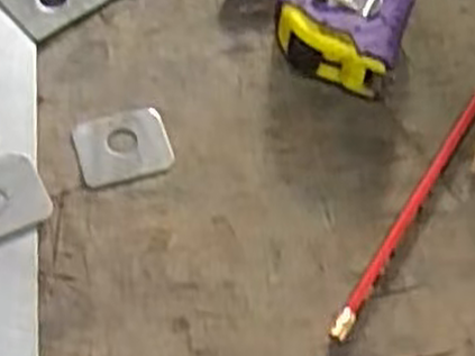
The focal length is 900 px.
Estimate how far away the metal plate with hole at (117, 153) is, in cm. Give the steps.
Opposite edges: (77, 159), (167, 135)
Physical span ≈ 4.8 cm
Span in the image = √((167 − 77)² + (159 − 135)²) = 93 px
Depth = focal length × physical span ÷ span in the image = 900 × 4.8 ÷ 93 = 46.5 cm
